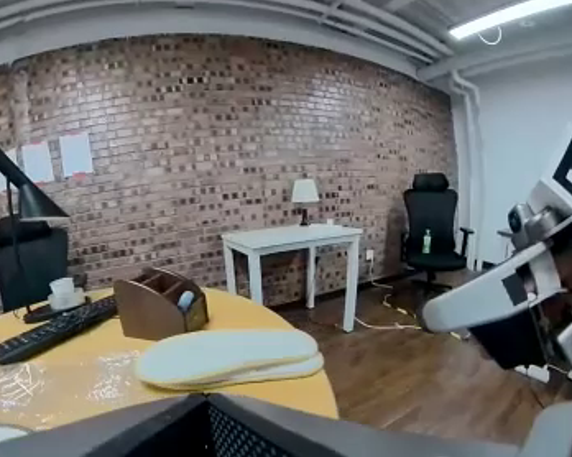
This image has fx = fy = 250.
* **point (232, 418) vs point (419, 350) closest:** point (232, 418)
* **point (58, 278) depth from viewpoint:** 101 cm
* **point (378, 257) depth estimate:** 279 cm
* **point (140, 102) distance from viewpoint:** 153 cm
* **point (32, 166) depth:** 114 cm
